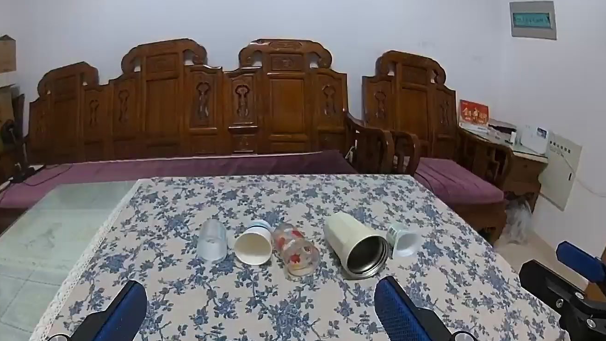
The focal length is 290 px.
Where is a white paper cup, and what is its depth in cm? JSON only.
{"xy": [254, 243], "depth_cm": 52.7}
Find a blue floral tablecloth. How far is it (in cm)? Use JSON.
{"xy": [262, 340], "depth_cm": 37.6}
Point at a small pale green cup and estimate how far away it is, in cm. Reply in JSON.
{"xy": [403, 240], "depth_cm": 53.3}
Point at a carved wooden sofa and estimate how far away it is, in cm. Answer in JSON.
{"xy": [193, 117], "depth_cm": 151.0}
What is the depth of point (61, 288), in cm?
43.8
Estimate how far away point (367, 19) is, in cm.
136.6
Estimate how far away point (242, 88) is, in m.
1.487
